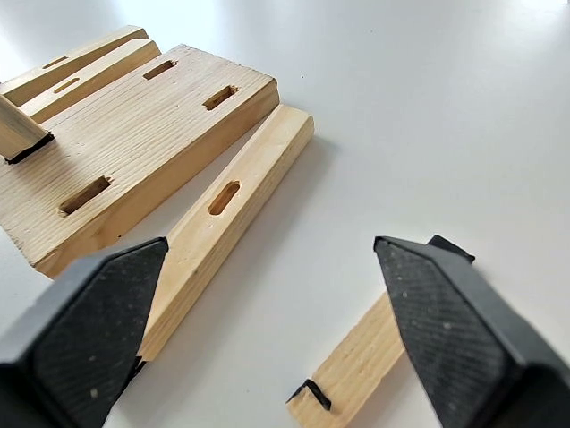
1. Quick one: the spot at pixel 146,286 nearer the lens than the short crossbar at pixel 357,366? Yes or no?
yes
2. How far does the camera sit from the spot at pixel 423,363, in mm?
71 mm
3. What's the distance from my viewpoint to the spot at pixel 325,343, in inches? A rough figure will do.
6 in
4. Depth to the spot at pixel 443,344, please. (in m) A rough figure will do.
0.06 m
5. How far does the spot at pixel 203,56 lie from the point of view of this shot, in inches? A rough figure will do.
11 in
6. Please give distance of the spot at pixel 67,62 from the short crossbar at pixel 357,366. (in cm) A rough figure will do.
39 cm
